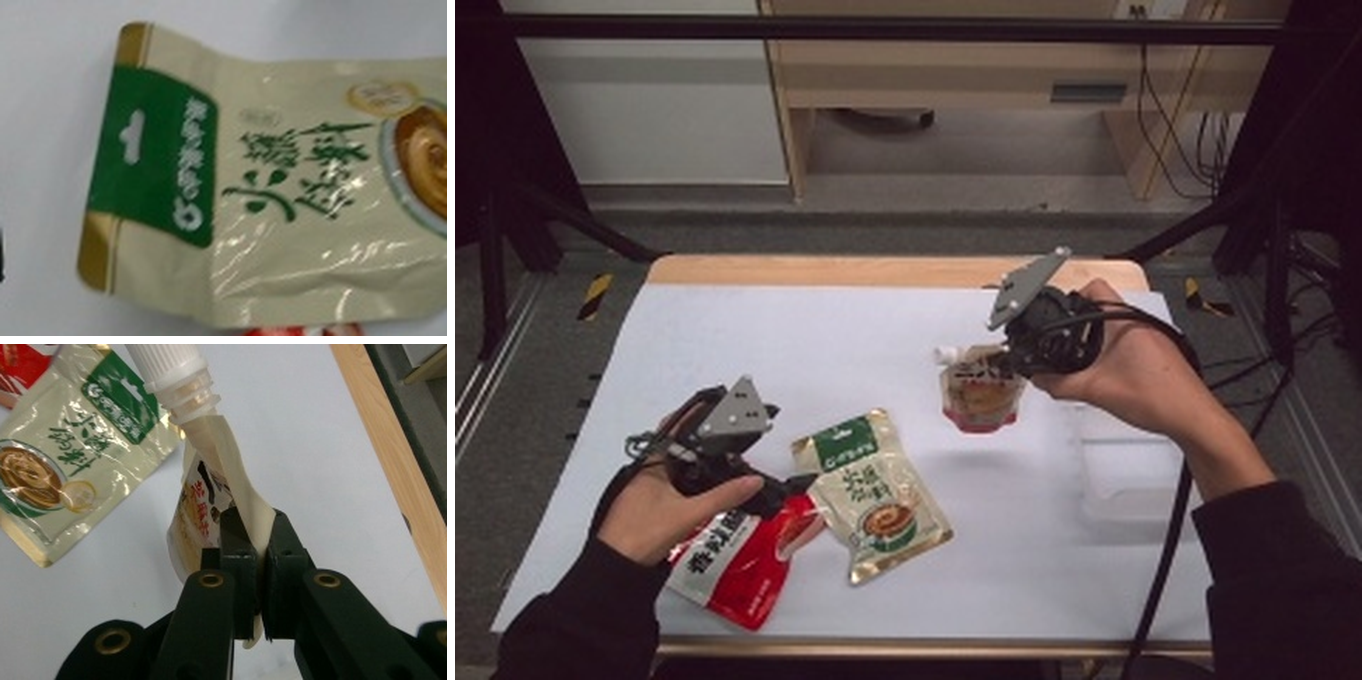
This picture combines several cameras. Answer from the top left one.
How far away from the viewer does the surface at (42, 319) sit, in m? 0.211 m.
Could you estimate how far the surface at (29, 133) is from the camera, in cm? 25.1 cm.
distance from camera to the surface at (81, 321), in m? 0.211 m.
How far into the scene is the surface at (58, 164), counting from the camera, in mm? 243 mm.
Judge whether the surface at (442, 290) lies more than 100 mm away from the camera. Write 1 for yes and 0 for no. 1
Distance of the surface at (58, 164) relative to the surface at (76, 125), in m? 0.021 m.
